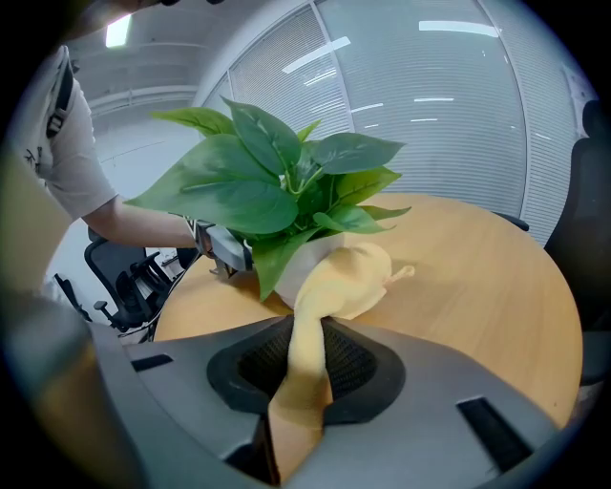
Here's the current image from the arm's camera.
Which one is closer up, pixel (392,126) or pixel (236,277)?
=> pixel (236,277)
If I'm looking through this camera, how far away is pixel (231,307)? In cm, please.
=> about 20.1 centimetres
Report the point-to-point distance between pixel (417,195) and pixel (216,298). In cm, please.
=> about 84.8 centimetres
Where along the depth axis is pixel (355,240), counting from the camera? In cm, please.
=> about 31.0 centimetres
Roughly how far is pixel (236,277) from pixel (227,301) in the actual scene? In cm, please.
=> about 6.8 centimetres
